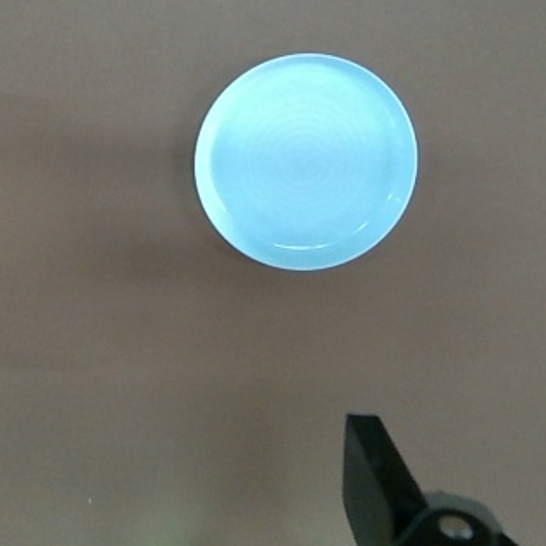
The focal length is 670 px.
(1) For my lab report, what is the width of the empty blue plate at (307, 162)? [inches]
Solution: 7.3
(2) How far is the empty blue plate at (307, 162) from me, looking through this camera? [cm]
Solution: 56.8
